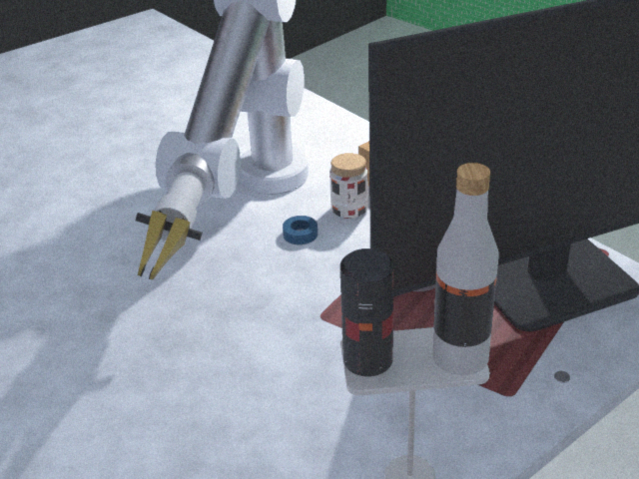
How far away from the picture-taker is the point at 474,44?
3.444 feet

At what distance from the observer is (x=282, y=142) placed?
61.39 inches

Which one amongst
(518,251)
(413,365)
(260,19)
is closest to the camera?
(413,365)

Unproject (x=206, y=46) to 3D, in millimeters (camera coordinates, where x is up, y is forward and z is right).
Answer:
(464, 2132, -272)

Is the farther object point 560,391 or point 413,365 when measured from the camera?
point 560,391

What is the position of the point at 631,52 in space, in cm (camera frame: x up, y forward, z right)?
(24.7, 115.1, 41.1)

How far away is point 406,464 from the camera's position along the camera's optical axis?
1.069 metres

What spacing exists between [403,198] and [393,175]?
4.1 cm

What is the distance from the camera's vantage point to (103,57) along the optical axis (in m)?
2.101

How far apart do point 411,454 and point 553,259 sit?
1.464 ft

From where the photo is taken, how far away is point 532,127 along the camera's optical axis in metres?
1.156

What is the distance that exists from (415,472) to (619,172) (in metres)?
0.537

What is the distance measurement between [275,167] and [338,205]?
0.516ft

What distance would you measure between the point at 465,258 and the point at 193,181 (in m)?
0.626

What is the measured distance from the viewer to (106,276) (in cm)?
141.1

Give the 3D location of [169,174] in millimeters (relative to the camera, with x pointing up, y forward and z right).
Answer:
(102, 1381, -233)

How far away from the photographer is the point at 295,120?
71.31 inches

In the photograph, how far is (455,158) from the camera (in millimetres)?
1134

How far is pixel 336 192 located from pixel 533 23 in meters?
0.513

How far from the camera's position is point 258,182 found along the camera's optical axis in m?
1.574

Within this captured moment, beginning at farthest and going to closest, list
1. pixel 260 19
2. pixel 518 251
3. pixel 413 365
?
1. pixel 260 19
2. pixel 518 251
3. pixel 413 365
